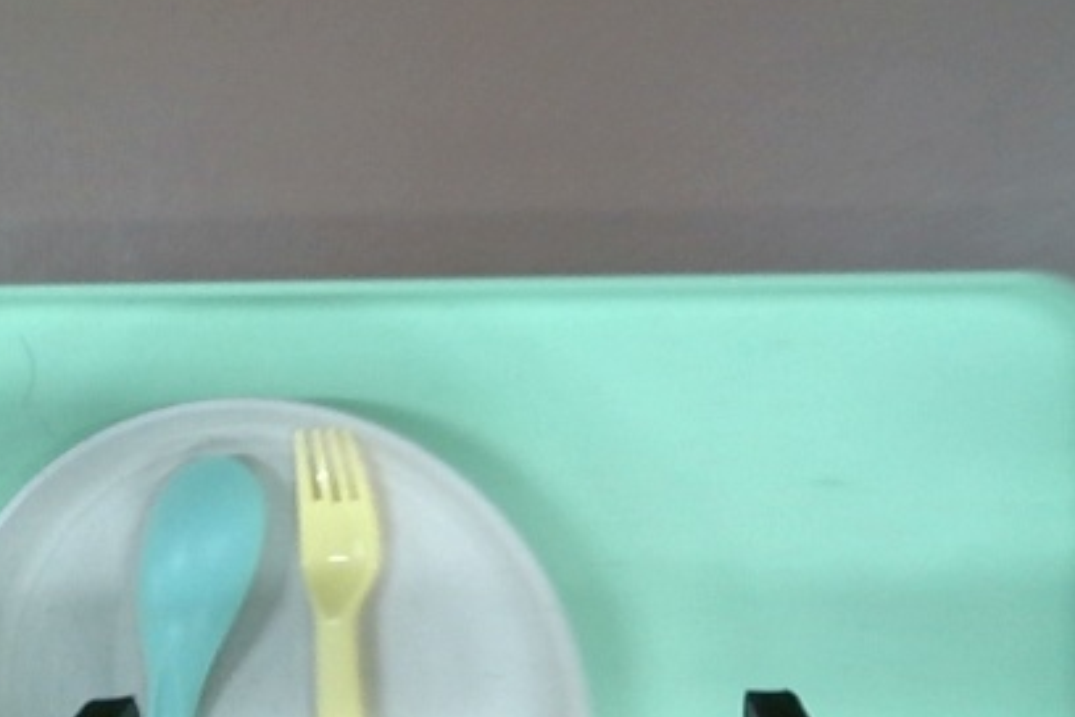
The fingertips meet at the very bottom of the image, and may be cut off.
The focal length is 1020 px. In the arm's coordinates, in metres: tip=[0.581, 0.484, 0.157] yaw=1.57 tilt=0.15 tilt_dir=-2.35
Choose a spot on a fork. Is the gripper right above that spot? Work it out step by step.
Fork: pixel (333, 483)
Going straight down, the gripper lands at: (525, 535)
Offset right in the picture ~ -0.058 m
Offset up in the picture ~ 0.016 m
Picture right, in the arm's axes = (cos(yaw), sin(yaw)) = (cos(1.57), sin(1.57)) = (0.001, 1.000)
Picture up, in the arm's axes = (-sin(yaw), cos(yaw)) = (-1.000, 0.001)
Move = offset right * picture right + offset up * picture up = -0.058 * (0.001, 1.000) + 0.016 * (-1.000, 0.001) = (-0.016, -0.058) m
Goal = tip + move = (0.581, 0.484) + (-0.016, -0.058) = (0.565, 0.426) m
Distance to move = sqrt((-0.016)**2 + (-0.058)**2) = 0.060 m
Lined up (within 0.02 m)? 0.060 >= 0.02, so no
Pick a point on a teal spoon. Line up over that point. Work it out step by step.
Teal spoon: pixel (204, 533)
Going straight down, the gripper lands at: (525, 535)
Offset right in the picture ~ -0.095 m
Offset up in the picture ~ 0.002 m
Picture right, in the arm's axes = (cos(yaw), sin(yaw)) = (cos(1.57), sin(1.57)) = (0.001, 1.000)
Picture up, in the arm's axes = (-sin(yaw), cos(yaw)) = (-1.000, 0.001)
Move = offset right * picture right + offset up * picture up = -0.095 * (0.001, 1.000) + 0.002 * (-1.000, 0.001) = (-0.002, -0.095) m
Goal = tip + move = (0.581, 0.484) + (-0.002, -0.095) = (0.579, 0.389) m
Distance to move = sqrt((-0.002)**2 + (-0.095)**2) = 0.095 m
Lined up before the move (within 0.02 m)? 0.095 >= 0.02, so no
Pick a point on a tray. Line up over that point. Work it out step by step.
Tray: pixel (854, 494)
Going straight down, the gripper lands at: (525, 535)
Offset right in the picture ~ 0.099 m
Offset up in the picture ~ 0.012 m
Picture right, in the arm's axes = (cos(yaw), sin(yaw)) = (cos(1.57), sin(1.57)) = (0.001, 1.000)
Picture up, in the arm's axes = (-sin(yaw), cos(yaw)) = (-1.000, 0.001)
Move = offset right * picture right + offset up * picture up = 0.099 * (0.001, 1.000) + 0.012 * (-1.000, 0.001) = (-0.012, 0.099) m
Goal = tip + move = (0.581, 0.484) + (-0.012, 0.099) = (0.569, 0.583) m
Distance to move = sqrt((-0.012)**2 + 0.099**2) = 0.100 m
Lined up before the move (within 0.02 m)? 0.100 >= 0.02, so no
